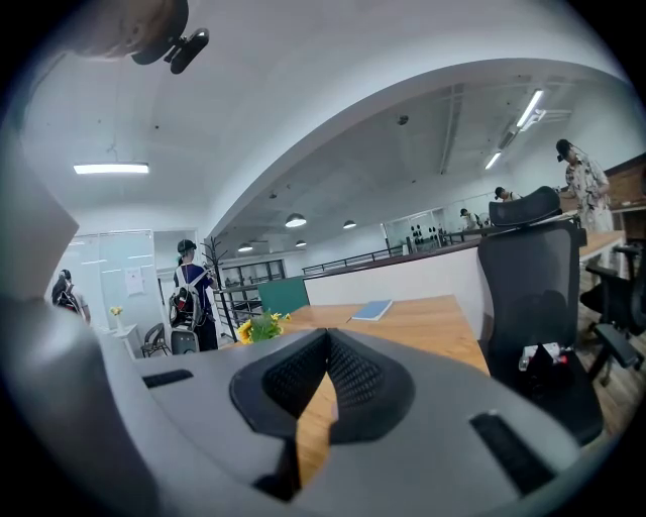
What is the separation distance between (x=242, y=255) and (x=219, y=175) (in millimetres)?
2949

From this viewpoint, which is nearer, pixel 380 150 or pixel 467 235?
pixel 467 235

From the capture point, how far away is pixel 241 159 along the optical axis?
177.7 cm

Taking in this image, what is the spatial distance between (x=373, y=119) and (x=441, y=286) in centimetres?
319.0

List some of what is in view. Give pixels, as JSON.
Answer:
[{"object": "white sheet", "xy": [132, 282]}]

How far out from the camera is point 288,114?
1.23m

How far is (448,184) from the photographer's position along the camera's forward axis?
3.76 metres

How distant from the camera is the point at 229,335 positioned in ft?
8.13

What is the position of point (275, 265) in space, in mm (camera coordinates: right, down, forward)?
(-1793, 373, 5103)

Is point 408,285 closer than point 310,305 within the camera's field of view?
Yes

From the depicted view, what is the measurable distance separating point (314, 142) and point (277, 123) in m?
0.64

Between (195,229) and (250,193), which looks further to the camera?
(195,229)

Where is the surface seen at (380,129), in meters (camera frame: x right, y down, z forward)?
(1.101, -2.579, 2.532)

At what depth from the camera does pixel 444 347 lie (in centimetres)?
33.0

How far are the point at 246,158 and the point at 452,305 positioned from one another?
98.42 inches

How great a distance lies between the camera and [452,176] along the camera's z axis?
3661 mm

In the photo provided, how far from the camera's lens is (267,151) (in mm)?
1412

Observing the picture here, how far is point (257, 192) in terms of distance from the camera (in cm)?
178.0
